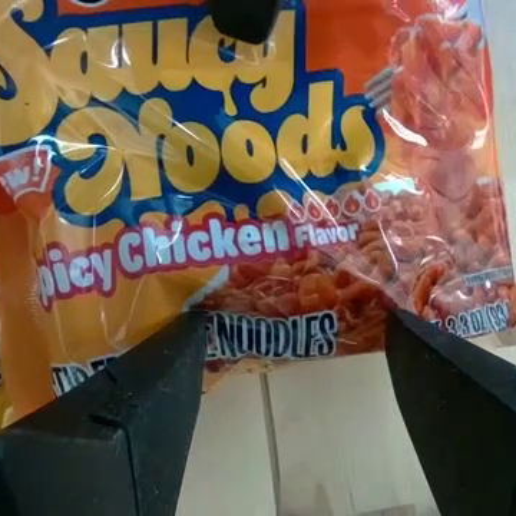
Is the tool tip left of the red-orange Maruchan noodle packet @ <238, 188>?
no
